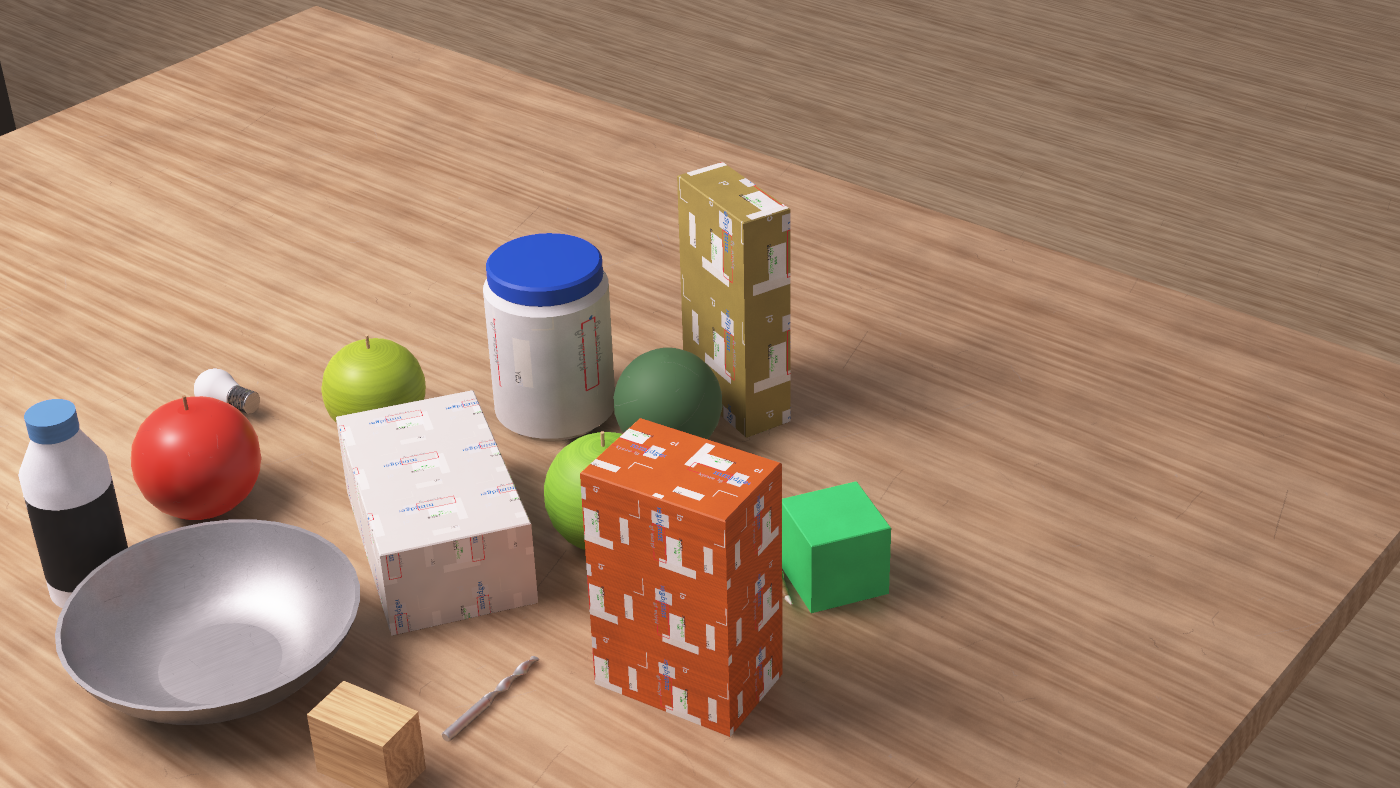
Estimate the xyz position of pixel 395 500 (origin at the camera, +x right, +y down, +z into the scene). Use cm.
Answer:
(-18.8, 6.6, 121.6)

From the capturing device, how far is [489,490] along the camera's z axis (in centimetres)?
122.2

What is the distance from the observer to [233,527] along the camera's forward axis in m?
1.23

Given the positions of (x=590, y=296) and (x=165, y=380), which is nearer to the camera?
(x=590, y=296)

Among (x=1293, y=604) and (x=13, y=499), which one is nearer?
(x=1293, y=604)

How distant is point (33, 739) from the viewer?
113.6cm

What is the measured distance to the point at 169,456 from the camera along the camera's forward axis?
1.26 m

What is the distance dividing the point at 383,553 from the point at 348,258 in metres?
0.49

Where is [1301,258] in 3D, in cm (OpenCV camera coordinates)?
(90.1, -20.3, 294.9)

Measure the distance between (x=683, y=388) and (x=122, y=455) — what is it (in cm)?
40.0

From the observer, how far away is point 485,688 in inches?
45.78

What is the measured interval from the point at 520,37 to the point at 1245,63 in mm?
1336

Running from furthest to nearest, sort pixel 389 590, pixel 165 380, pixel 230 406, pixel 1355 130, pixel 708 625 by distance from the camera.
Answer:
pixel 1355 130 > pixel 165 380 > pixel 230 406 > pixel 389 590 > pixel 708 625

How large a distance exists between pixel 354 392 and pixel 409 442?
0.313 ft

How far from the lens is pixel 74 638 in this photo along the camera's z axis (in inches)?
45.55

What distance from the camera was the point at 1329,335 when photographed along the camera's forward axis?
9.073ft

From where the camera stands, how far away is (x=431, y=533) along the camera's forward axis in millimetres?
1187
